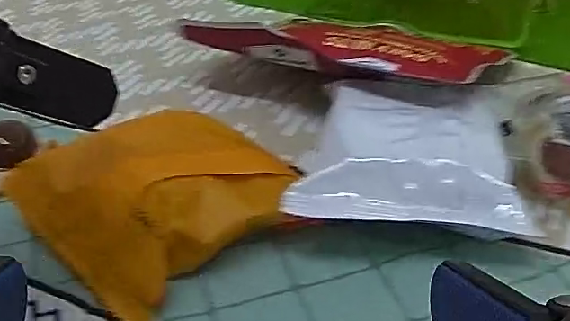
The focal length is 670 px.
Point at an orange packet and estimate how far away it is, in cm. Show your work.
Location: (140, 206)
Endpoints: (61, 260), (233, 129)
Size in the image = sqrt((233 - 61)^2 + (260 - 129)^2) = 216 px
Real size ≈ 7.1 cm
Distance from the camera = focal length * real size / size in the image = 670 * 7.1 / 216 = 22.0 cm
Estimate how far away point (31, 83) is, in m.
0.166
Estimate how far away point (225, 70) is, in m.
0.324
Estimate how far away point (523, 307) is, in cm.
9.6
